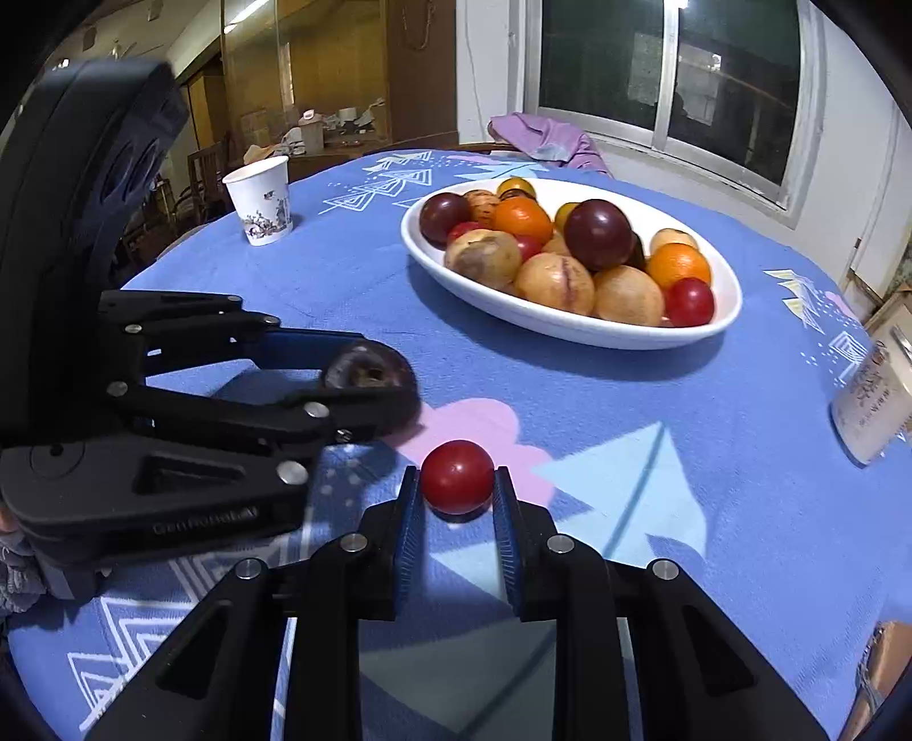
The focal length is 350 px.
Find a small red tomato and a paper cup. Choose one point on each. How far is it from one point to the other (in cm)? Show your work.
Small red tomato: at (457, 472), depth: about 11.6 cm
Paper cup: at (257, 188), depth: about 25.8 cm
Gap in the image plane: about 29.4 cm
Depth gap = 25.8 - 11.6 = 14.2 cm
Distance = sqrt(gap in the image plane^2 + depth gap^2) = sqrt(29.4^2 + 14.2^2) = 32.6 cm
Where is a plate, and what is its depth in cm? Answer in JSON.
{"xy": [546, 320], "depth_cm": 15.3}
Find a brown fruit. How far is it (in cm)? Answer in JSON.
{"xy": [549, 279], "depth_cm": 16.4}
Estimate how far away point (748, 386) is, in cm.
17.1
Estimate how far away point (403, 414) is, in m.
0.134
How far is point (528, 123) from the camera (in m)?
0.860
